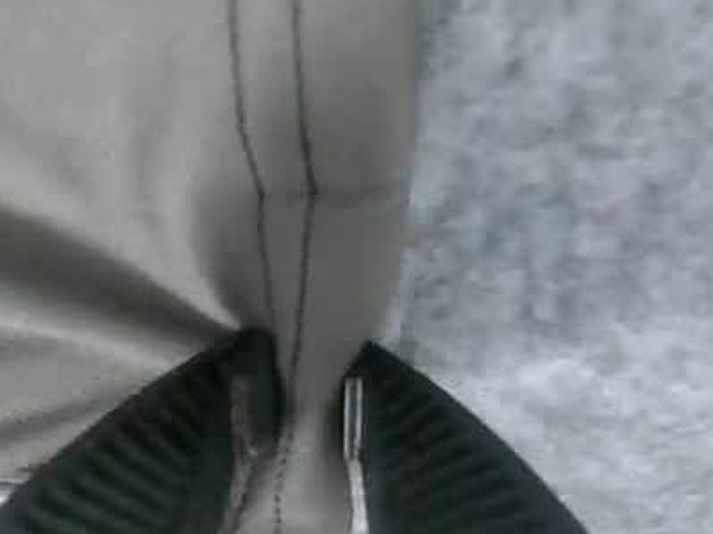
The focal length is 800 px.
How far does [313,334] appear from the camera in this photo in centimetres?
11.5

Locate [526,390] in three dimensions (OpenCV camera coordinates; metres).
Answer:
(0.026, 0.019, 0.124)

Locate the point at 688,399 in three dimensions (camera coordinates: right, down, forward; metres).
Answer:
(0.049, 0.020, 0.123)

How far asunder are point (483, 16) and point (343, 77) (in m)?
0.017

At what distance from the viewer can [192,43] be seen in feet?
0.298

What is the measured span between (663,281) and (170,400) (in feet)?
0.223

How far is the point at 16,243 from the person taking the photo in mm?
109

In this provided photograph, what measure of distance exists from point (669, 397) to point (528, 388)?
21 millimetres

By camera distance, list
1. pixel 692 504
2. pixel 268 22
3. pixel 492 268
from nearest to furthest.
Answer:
pixel 268 22 → pixel 492 268 → pixel 692 504

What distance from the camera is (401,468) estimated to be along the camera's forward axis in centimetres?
10.0

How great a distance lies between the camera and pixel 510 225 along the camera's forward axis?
107 mm

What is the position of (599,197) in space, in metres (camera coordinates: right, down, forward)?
(0.031, -0.009, 0.103)

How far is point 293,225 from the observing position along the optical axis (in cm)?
10.4

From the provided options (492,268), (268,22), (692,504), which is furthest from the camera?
(692,504)

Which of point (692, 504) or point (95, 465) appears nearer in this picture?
point (95, 465)

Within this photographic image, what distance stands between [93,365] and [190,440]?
2.5 centimetres

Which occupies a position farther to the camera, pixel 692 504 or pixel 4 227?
pixel 692 504

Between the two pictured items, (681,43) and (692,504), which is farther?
(692,504)

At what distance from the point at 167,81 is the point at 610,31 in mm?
51

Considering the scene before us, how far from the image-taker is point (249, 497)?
0.426ft

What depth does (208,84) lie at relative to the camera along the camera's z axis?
3.68 inches

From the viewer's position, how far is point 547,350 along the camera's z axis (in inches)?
4.69
